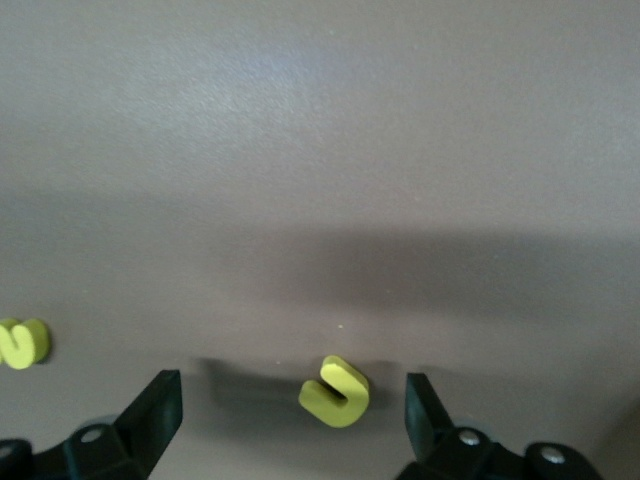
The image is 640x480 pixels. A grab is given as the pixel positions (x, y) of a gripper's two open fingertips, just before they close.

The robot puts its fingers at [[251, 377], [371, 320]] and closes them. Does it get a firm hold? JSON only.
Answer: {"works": false, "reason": "slips"}

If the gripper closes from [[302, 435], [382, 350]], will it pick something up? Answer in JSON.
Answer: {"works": true}

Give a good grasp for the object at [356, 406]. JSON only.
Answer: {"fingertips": [[291, 354], [380, 426]]}

